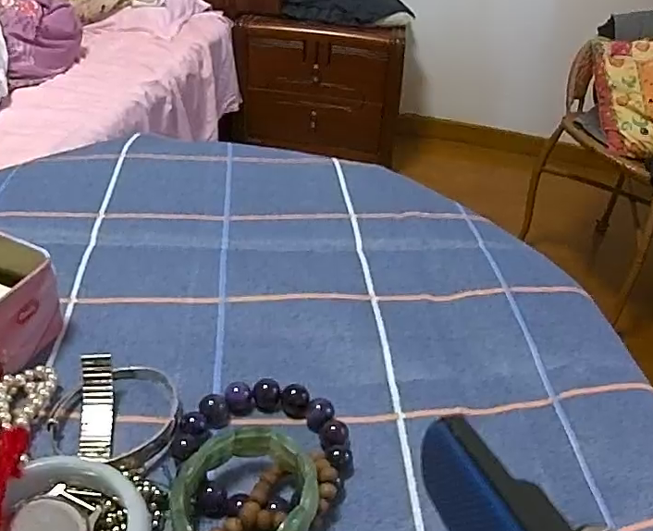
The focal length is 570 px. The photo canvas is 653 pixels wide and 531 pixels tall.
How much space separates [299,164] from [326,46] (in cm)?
128.5

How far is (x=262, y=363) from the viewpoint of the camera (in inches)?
11.70

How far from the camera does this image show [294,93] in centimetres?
171.7

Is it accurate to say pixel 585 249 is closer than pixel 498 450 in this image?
No

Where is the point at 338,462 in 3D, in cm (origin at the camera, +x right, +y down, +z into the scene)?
(0.8, 8.6, 24.2)

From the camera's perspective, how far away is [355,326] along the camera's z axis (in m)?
0.326

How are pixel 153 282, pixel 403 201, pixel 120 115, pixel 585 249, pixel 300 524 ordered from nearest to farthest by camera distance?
pixel 300 524, pixel 153 282, pixel 403 201, pixel 120 115, pixel 585 249

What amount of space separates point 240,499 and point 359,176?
1.001 ft

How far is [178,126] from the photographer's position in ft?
4.121

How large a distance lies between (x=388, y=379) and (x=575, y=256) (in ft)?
4.764

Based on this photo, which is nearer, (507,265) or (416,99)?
(507,265)

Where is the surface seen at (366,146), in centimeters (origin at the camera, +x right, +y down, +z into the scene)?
(13.6, -37.2, 178.1)

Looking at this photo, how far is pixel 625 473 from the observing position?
0.807 ft

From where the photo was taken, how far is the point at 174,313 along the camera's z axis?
31.9 cm

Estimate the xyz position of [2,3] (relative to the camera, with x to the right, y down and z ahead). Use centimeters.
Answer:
(-70.6, -61.3, 104.1)

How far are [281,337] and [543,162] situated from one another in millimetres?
1281

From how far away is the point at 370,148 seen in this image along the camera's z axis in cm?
178.3

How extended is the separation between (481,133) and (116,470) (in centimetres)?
212.8

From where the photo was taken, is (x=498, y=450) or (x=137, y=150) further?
(x=137, y=150)

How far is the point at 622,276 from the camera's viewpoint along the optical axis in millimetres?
1504

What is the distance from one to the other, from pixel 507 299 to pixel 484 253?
0.156 ft

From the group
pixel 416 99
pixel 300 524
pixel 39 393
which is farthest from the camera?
pixel 416 99

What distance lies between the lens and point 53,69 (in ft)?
3.681
